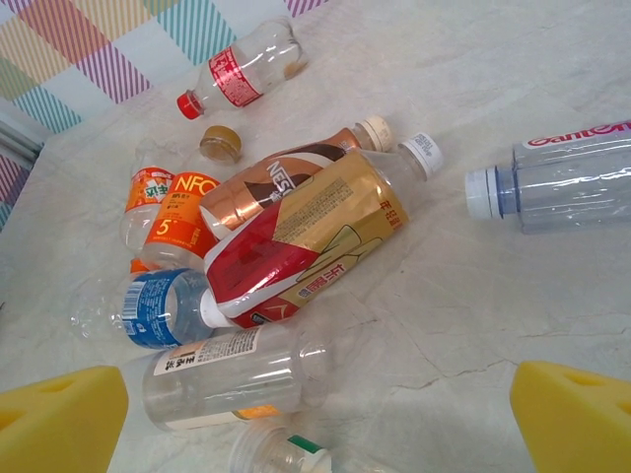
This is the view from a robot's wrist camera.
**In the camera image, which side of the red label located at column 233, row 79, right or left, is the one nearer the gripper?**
right

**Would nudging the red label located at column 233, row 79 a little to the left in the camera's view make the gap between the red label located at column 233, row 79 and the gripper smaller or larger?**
larger

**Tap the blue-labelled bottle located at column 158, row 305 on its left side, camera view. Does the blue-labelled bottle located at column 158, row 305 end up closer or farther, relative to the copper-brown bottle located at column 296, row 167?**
closer

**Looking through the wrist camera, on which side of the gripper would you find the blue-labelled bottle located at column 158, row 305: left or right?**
left

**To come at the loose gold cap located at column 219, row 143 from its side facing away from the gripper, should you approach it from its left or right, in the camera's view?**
left

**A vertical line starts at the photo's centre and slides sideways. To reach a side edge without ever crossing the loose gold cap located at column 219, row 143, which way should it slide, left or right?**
right

